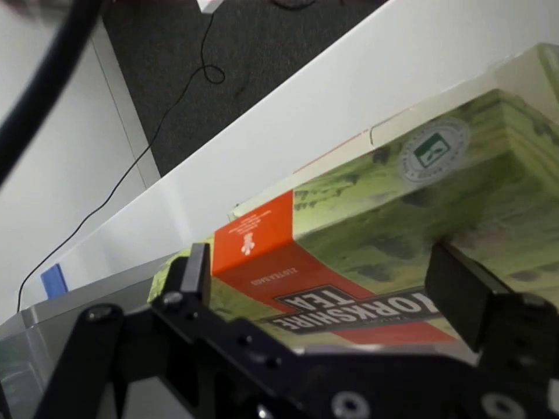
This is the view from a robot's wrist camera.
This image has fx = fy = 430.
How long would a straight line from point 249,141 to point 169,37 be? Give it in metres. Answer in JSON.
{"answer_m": 1.739}
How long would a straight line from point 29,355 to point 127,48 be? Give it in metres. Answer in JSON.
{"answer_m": 2.153}
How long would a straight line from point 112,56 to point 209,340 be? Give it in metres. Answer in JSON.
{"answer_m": 2.360}
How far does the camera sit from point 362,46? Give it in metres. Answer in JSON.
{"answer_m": 0.391}
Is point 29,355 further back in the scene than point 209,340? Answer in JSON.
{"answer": true}
